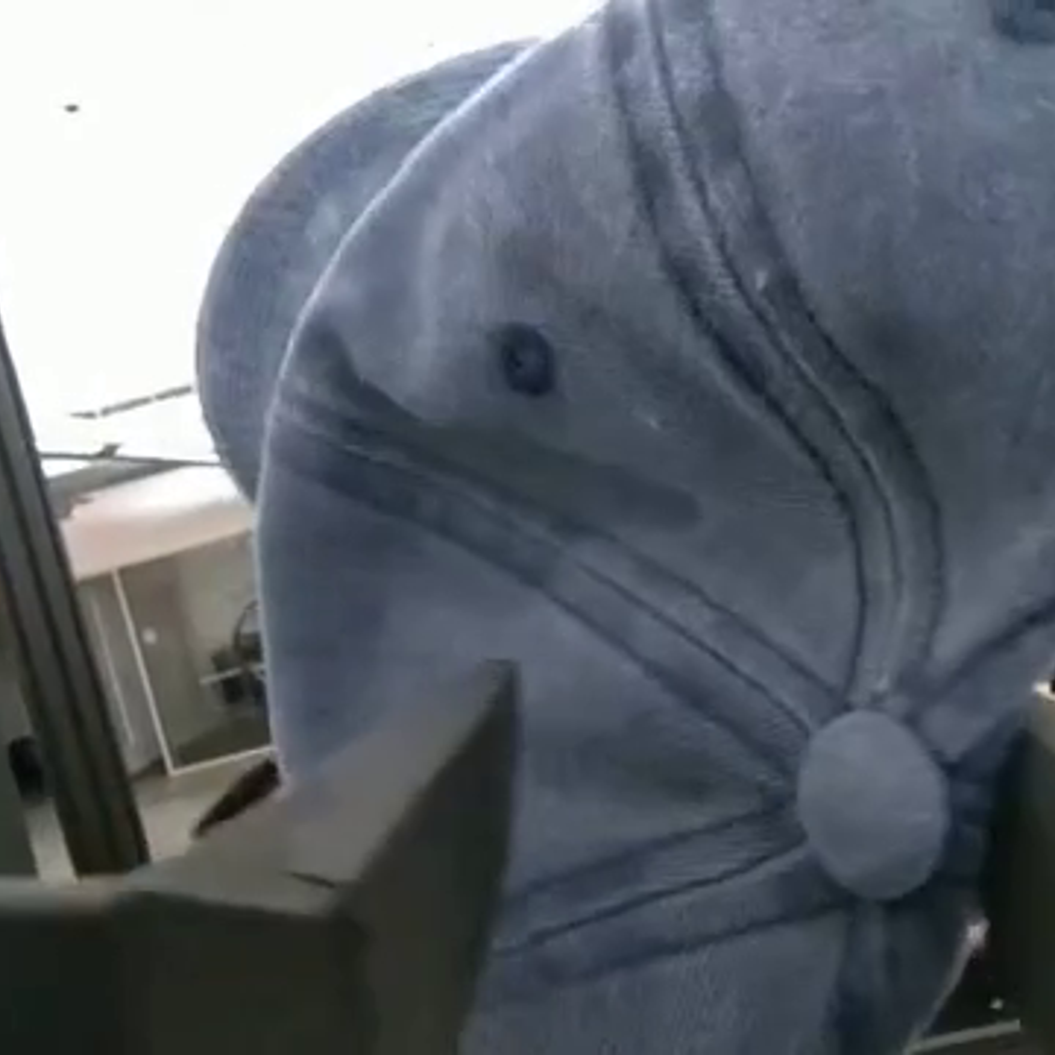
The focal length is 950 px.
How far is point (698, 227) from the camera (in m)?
0.092
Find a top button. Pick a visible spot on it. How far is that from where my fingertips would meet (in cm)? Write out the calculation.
Where the fingertips would meet: pixel (716, 697), depth ~ 10.9 cm
Top button: pixel (874, 798), depth ~ 8.9 cm
Forward = object depth - fingertip depth = 8.9 - 10.9 = -2.0 cm
Right of the fingertips ~ 1.3 cm
Down from the fingertips ~ 0.6 cm
Straight-line distance = sqrt(forward**2 + right**2 + down**2) = sqrt((-2.0)**2 + 1.3**2 + 0.6**2) = 2.5 cm
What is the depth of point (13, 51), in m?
2.662
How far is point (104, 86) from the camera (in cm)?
289.7
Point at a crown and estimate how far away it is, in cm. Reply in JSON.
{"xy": [707, 441], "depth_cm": 9.8}
